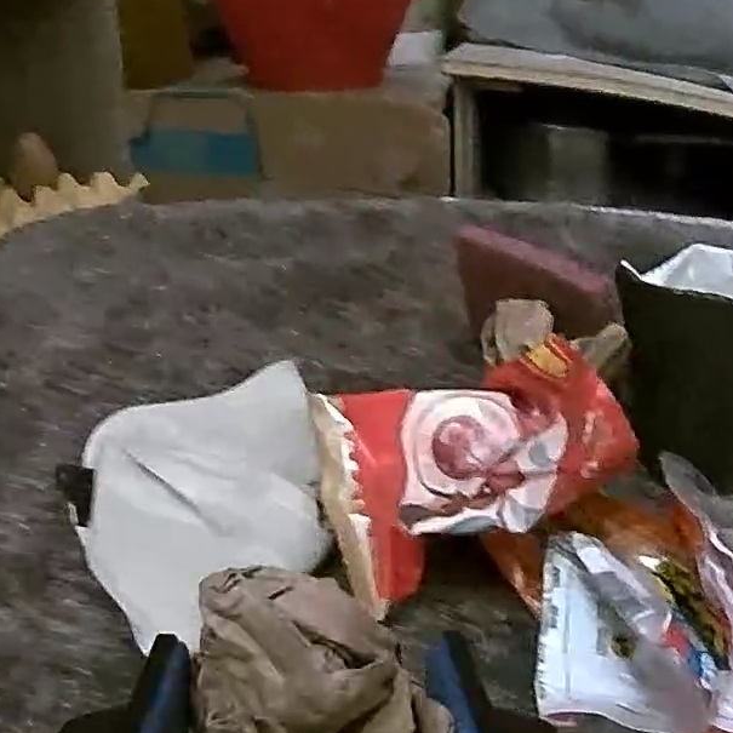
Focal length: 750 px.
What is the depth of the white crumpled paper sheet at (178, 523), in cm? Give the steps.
Actual span ≈ 7.4 cm
Opposite edges: (84, 553), (320, 480)
Span in pixels = √((320 - 84)² + (553 - 480)²) = 247 px
Depth = focal length · actual span / span in pixels = 750 · 7.4 / 247 = 22.5 cm
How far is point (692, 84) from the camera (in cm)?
70.8
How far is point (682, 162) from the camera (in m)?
0.885
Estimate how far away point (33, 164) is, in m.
0.720
